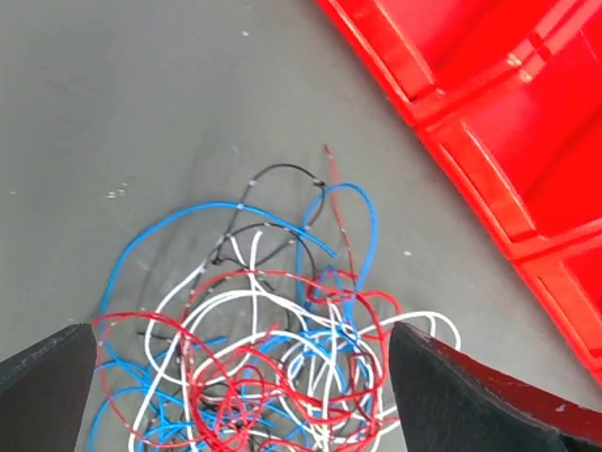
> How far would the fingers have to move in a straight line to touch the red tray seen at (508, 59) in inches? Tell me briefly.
Roughly 9 inches.
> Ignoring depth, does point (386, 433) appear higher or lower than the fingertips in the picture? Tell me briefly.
In the picture, point (386, 433) appears lower than the fingertips.
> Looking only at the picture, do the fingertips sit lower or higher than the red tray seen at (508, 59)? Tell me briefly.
The fingertips are lower in the picture.
